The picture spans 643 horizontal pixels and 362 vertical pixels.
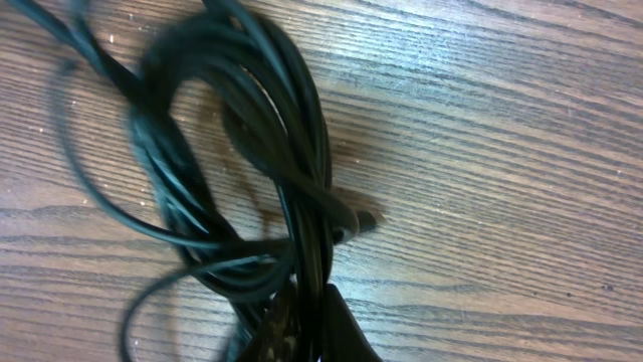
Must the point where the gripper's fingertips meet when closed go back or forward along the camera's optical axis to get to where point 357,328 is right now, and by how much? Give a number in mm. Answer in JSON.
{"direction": "back", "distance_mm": 28}

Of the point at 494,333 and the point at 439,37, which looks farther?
the point at 494,333

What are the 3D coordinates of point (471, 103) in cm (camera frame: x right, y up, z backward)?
(6.6, 3.3, -14.0)

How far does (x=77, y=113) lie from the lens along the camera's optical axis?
0.529 feet

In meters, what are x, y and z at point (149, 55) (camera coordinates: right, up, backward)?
(-0.079, 0.058, -0.152)

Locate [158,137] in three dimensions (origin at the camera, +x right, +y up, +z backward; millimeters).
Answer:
(-74, 20, -150)

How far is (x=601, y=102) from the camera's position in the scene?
13.4 cm

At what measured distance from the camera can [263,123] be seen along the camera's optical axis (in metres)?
0.13

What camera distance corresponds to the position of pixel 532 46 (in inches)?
5.25

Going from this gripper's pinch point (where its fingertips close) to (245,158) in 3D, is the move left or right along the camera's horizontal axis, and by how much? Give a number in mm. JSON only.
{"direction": "left", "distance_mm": 34}

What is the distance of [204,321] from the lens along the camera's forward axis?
0.17 meters

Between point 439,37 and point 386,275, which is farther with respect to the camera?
point 386,275

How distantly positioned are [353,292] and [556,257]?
9.5 cm

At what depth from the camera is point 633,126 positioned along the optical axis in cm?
13.5

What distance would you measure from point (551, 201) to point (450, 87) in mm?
68

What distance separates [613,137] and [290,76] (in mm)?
138

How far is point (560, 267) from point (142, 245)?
20.6cm

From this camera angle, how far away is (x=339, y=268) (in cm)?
16.0

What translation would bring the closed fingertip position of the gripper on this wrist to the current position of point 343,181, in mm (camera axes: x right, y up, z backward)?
(12, 34, -58)

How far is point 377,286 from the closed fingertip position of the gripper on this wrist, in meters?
0.07

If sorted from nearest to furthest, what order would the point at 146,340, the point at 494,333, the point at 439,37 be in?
1. the point at 439,37
2. the point at 494,333
3. the point at 146,340

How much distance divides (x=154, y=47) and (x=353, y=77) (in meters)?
0.09

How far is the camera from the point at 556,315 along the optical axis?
153 millimetres

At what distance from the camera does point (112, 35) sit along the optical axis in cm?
15.2

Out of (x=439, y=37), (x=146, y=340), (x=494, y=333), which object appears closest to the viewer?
(x=439, y=37)

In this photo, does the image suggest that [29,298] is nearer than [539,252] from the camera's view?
No

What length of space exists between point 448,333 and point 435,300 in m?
0.02
